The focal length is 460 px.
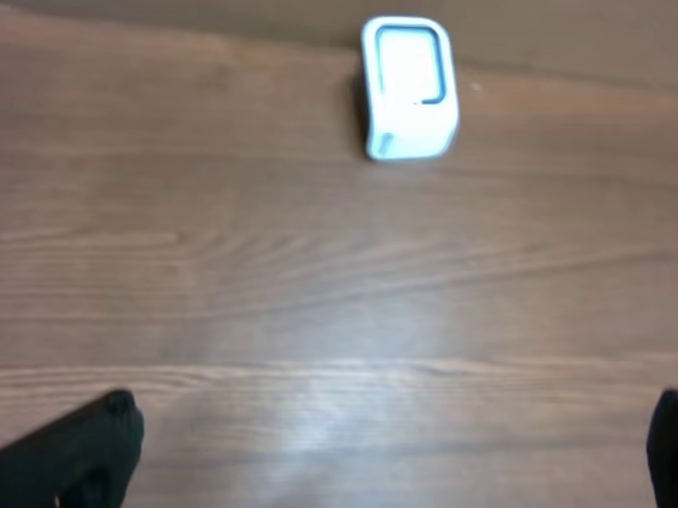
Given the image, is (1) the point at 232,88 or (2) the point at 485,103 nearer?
(1) the point at 232,88

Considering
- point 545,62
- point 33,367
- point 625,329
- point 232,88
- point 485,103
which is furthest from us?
point 545,62

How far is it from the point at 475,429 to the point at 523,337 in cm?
10.3

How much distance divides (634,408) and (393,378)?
0.804 ft

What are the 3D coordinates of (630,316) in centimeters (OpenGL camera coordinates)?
(31.1, -6.7, -46.4)

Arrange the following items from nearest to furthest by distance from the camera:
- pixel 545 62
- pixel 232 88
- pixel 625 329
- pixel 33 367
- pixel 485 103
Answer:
pixel 33 367 < pixel 625 329 < pixel 232 88 < pixel 485 103 < pixel 545 62

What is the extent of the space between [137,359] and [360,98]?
0.356 meters

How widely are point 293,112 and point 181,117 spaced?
115mm

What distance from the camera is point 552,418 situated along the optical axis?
412mm

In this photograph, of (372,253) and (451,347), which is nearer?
(451,347)

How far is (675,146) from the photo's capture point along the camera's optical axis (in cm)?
57.1

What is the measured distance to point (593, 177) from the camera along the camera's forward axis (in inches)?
20.92

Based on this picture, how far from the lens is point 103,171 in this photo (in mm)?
451

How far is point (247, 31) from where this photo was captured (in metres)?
0.545

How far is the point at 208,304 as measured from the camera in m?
0.415

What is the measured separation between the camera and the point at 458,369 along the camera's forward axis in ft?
1.375

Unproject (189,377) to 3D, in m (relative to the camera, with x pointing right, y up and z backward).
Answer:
(-0.122, -0.102, -0.389)

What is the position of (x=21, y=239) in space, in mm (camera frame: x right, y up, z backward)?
(-274, 13, -416)

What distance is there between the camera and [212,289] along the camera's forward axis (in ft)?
1.376

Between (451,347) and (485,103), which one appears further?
(485,103)

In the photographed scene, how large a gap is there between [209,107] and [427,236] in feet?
0.873

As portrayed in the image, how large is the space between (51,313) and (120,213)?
103 mm

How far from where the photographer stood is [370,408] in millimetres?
396
